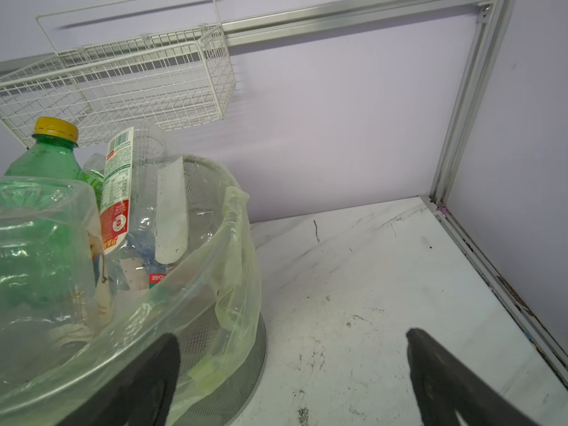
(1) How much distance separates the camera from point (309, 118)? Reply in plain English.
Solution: I'd say 48.6cm.
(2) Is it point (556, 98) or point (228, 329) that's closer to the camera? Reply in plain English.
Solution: It looks like point (228, 329) is nearer.
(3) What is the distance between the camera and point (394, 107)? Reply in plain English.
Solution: Close to 48.1cm.
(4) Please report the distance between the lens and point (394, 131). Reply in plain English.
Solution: Close to 51.4cm.
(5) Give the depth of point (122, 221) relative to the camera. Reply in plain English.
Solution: 19.3cm from the camera.
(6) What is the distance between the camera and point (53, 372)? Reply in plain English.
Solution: It's about 13.6cm away.
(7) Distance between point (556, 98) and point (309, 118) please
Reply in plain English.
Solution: 37.2cm or so.
